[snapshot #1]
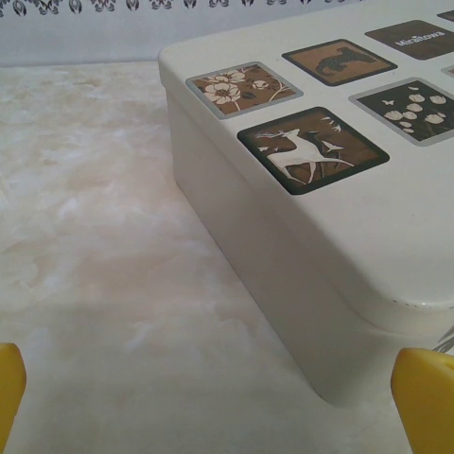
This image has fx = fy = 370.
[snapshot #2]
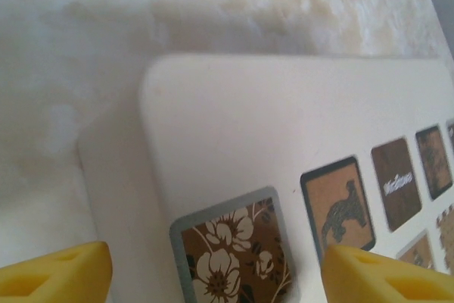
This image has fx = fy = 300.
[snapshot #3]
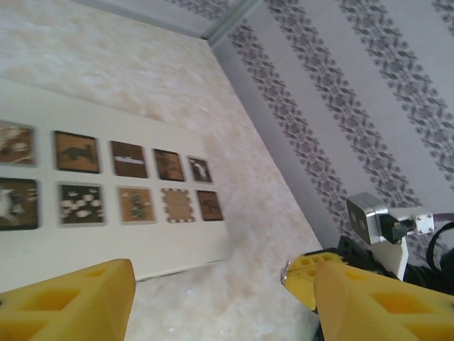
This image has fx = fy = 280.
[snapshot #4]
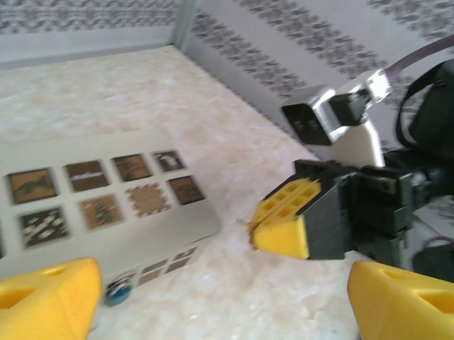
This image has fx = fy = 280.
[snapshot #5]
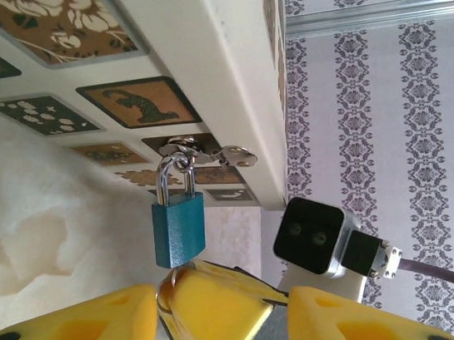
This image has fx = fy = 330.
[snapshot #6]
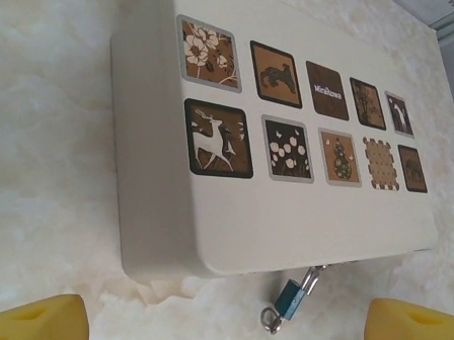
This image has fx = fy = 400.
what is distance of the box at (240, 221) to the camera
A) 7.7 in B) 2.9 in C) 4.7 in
A)
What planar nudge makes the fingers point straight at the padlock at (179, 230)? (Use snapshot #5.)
Left 0.6 in, up 0.0 in.
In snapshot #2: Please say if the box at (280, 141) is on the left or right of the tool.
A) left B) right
B)
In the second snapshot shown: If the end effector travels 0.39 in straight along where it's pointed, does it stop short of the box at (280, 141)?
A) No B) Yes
B)
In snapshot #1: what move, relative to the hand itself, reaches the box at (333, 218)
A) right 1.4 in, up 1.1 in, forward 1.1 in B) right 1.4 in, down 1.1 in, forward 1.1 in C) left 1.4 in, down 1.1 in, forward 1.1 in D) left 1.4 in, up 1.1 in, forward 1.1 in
A)
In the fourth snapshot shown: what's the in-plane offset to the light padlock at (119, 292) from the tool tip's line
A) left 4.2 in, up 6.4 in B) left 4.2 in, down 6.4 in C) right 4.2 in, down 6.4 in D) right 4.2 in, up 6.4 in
B)
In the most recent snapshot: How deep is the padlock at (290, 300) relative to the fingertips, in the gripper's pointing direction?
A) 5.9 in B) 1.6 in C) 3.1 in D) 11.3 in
A)
